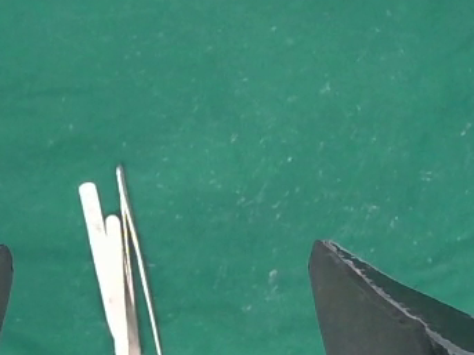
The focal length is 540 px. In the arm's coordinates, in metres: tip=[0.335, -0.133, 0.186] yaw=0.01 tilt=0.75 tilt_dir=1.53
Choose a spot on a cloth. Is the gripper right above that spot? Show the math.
Cloth: pixel (408, 104)
Going straight down, the gripper lands at: (161, 176)
Offset right in the picture ~ 0.147 m
Offset up in the picture ~ 0.043 m
Picture right, in the arm's axes = (cos(yaw), sin(yaw)) = (cos(0.01), sin(0.01)) = (1.000, 0.010)
Picture up, in the arm's axes = (-sin(yaw), cos(yaw)) = (-0.010, 1.000)
Move = offset right * picture right + offset up * picture up = 0.147 * (1.000, 0.010) + 0.043 * (-0.010, 1.000) = (0.147, 0.044) m
Target = tip + move = (0.335, -0.133) + (0.147, 0.044) = (0.482, -0.089) m
Length of the move = sqrt(0.147**2 + 0.044**2) = 0.153 m
Lined up (within 0.02 m)? 0.153 >= 0.02, so no
